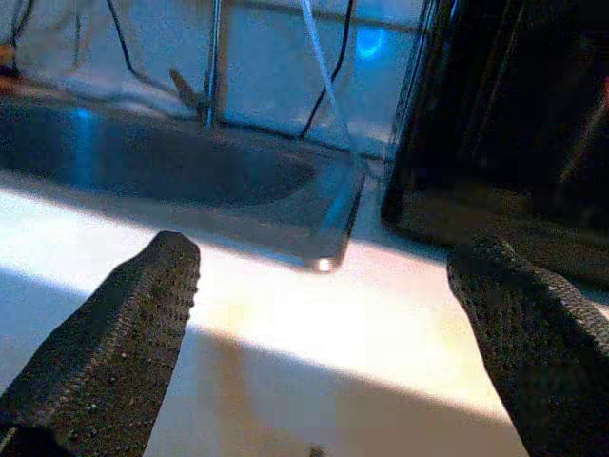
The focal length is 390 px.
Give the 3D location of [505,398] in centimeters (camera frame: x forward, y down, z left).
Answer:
(7.7, 3.5, -4.1)

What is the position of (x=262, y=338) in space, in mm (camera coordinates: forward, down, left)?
(140, 42, 16)

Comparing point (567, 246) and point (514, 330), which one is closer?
point (514, 330)

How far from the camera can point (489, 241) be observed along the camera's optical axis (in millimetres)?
95

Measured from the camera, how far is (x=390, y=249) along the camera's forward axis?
249 mm

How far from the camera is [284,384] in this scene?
13.8 cm

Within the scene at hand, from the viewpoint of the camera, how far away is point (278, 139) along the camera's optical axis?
2.093ft

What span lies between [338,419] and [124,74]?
0.747 meters

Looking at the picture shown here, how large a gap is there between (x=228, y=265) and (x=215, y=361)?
55 mm

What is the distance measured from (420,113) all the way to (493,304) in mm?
191

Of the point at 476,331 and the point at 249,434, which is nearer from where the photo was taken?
the point at 476,331

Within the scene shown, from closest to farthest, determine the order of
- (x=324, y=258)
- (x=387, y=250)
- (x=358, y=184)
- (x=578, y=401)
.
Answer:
(x=578, y=401)
(x=324, y=258)
(x=387, y=250)
(x=358, y=184)

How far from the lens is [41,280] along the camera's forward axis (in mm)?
150

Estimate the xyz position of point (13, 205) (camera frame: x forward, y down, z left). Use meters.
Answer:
(0.207, -0.010, 0.159)

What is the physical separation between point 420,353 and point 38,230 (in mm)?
185

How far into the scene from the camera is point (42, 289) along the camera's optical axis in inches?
5.89

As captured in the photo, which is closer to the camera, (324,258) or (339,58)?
(324,258)

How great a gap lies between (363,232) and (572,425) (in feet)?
0.704

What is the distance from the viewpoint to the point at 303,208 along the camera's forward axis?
0.987 ft

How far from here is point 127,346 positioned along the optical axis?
0.064 meters

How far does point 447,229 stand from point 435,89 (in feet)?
0.299

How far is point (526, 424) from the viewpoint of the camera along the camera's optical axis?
0.071 m

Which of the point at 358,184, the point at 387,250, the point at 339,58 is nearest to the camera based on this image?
the point at 387,250
